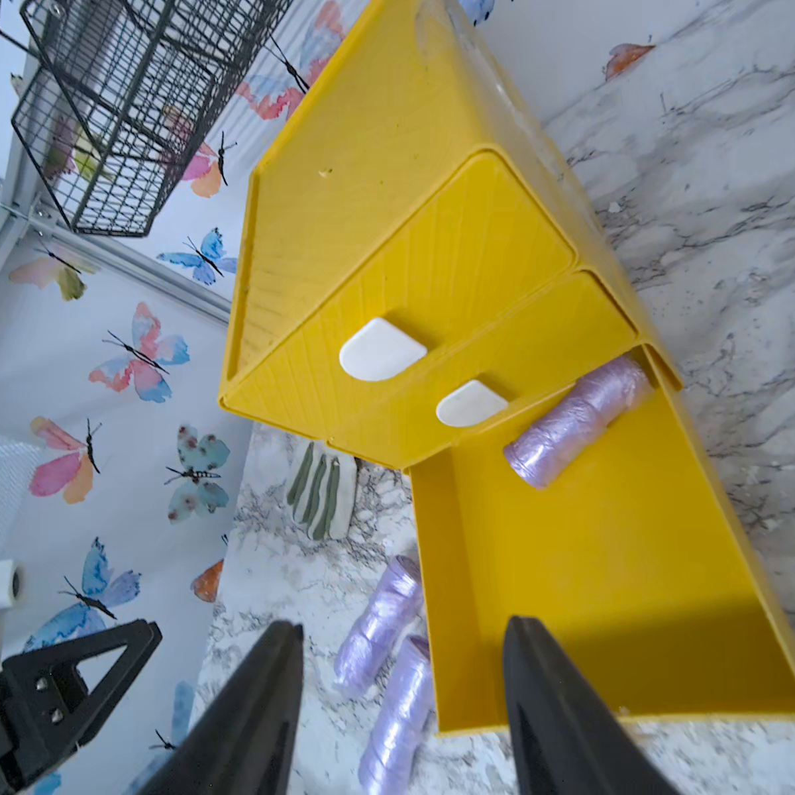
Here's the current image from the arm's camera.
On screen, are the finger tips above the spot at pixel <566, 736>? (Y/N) Y
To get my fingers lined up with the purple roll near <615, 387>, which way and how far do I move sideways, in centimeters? right: 13.9 cm
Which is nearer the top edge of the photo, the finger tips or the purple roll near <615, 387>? the purple roll near <615, 387>
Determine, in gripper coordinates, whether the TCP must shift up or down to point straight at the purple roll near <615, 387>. down
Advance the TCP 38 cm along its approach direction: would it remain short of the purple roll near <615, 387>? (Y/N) N
